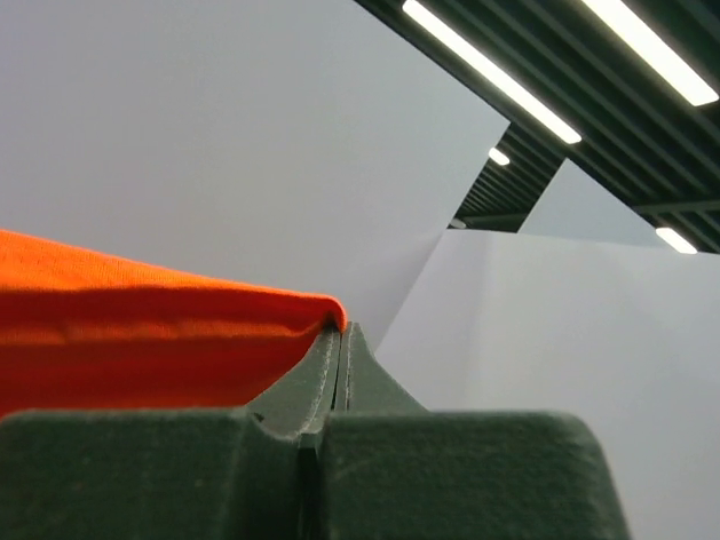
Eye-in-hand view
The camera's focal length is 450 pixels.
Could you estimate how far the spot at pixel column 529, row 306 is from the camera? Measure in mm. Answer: roughly 659 millimetres
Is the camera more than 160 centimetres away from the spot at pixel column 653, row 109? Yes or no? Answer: yes
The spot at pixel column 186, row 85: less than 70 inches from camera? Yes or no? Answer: yes
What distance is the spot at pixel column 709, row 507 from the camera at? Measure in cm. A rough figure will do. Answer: roughly 37 centimetres
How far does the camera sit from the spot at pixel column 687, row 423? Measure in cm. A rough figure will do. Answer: roughly 41 centimetres
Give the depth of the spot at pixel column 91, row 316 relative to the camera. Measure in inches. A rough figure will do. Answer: roughly 6 inches
